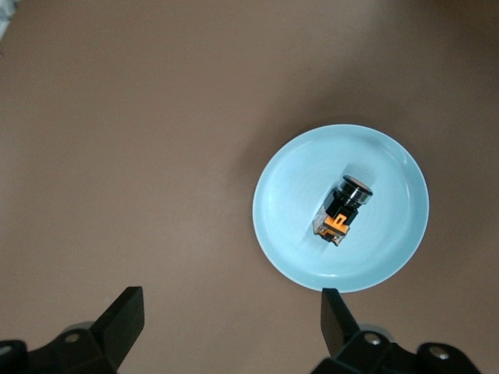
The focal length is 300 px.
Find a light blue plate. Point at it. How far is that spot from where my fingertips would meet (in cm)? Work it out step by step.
Where the fingertips would meet: at (233, 304), depth ≈ 16.4 cm
Light blue plate: at (383, 238), depth ≈ 33.7 cm
Ahead = object depth - fingertip depth = 33.7 - 16.4 = 17.3 cm
Right of the fingertips ≈ 15.8 cm
Down from the fingertips ≈ -0.9 cm
Distance = sqrt(ahead^2 + right^2 + down^2) = sqrt(17.3^2 + 15.8^2 + (-0.9)^2) = 23.4 cm
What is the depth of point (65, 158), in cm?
35.5
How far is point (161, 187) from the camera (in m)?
0.352
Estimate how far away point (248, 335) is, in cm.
37.7
